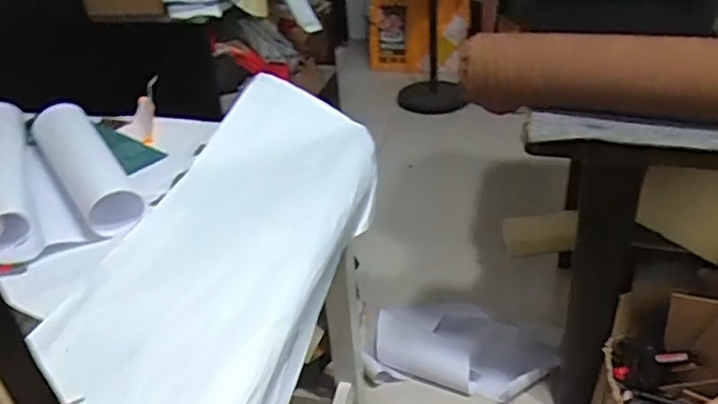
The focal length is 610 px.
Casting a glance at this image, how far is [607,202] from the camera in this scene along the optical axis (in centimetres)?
110.8

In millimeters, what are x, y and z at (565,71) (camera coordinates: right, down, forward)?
(300, -190, 880)

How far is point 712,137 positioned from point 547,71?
253 mm

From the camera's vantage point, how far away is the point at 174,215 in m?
0.808

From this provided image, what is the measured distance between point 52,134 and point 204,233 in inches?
14.65

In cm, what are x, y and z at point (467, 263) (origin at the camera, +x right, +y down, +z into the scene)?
(32.0, 18.1, 177.9)

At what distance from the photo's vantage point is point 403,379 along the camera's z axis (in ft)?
4.770

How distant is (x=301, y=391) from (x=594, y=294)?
26.77 inches

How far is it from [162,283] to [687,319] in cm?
89.6

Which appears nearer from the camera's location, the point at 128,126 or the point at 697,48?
the point at 697,48

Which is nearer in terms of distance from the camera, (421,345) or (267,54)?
(421,345)

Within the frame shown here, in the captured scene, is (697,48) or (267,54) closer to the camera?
(697,48)

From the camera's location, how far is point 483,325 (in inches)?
60.44

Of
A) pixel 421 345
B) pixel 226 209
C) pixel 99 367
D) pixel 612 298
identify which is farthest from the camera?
pixel 421 345

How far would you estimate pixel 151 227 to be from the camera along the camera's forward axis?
0.788 m

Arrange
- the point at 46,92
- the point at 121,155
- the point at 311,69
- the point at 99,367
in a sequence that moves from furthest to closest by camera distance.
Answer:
the point at 311,69 → the point at 46,92 → the point at 121,155 → the point at 99,367

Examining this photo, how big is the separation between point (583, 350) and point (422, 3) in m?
1.849

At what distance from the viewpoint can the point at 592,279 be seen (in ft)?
4.215

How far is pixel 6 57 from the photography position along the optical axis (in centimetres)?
160.1

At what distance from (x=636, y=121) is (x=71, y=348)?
2.737 feet

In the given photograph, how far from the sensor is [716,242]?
1.069 metres

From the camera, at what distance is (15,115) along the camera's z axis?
1.011 m

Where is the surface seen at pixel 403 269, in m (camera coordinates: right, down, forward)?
(0.124, 0.190, 1.693)
